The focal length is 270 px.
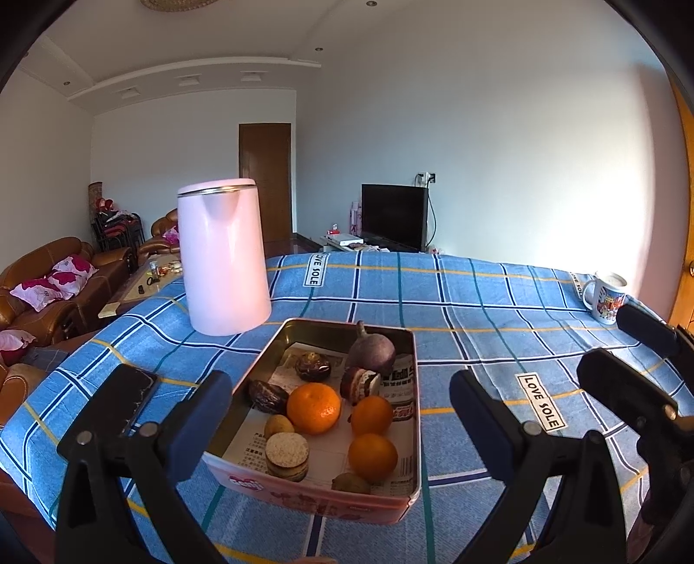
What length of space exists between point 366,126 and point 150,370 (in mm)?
2669

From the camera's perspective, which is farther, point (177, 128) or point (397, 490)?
point (177, 128)

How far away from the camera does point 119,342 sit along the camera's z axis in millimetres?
269

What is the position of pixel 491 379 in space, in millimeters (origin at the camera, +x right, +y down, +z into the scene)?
(180, 98, 267)

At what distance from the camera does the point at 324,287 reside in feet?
1.569

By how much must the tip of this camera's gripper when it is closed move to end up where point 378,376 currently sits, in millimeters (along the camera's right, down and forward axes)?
(37, 40, 108)

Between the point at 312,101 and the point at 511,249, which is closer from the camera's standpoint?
the point at 511,249

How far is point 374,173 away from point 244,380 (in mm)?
2449

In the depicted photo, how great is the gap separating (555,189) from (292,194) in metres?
4.094

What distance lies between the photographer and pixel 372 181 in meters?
2.341

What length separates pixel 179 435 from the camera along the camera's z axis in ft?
0.197

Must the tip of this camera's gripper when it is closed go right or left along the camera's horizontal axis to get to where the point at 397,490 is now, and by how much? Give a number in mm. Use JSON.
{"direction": "right", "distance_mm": 44}

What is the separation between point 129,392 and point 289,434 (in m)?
0.202

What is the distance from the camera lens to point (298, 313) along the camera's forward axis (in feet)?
1.386

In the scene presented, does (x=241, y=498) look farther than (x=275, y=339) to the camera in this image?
No

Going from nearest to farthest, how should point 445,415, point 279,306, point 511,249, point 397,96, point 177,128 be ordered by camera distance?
point 445,415 → point 279,306 → point 511,249 → point 397,96 → point 177,128

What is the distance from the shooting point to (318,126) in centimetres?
312.0

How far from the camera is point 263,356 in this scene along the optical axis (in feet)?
0.831

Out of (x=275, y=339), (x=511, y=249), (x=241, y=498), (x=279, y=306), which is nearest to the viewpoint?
(x=241, y=498)

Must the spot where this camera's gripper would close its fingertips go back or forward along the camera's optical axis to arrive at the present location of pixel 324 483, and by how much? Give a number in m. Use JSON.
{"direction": "forward", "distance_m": 0.034}

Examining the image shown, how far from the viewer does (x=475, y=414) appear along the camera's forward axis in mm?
81

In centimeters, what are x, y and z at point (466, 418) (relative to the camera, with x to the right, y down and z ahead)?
(4.9, 4.7, 8.7)

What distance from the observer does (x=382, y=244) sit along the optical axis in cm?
209.7

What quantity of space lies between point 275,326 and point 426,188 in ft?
5.067

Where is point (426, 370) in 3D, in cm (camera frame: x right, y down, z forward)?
(10.3, 8.7, 29.3)

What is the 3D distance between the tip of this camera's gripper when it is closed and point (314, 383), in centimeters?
10.6

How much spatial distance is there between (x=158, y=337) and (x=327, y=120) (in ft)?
11.272
